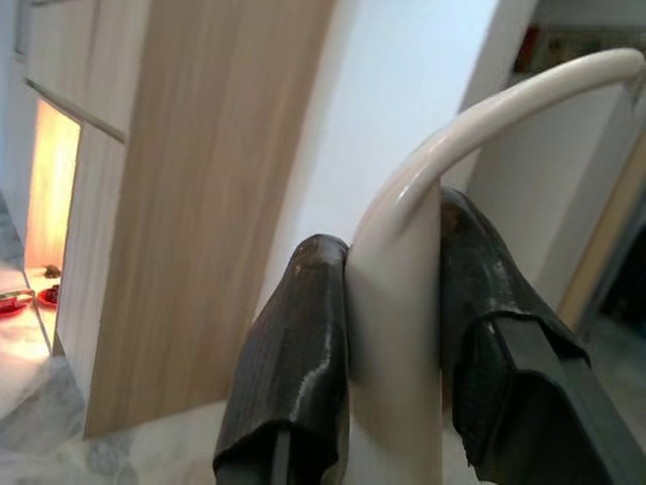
**Measure the dustpan handle at column 399, row 303 to pixel column 192, row 31, straight line.**
About 95.3 cm

**Taking the dustpan handle at column 399, row 303 as the closer one, how much farther is pixel column 192, row 31?**
About 78.8 cm

**How far away from the viewer does pixel column 349, row 277 sit?**
About 7.6 cm

**Check whether the distance from the camera to pixel column 277, row 53 exceeds 190 cm. Answer yes or no.**
No

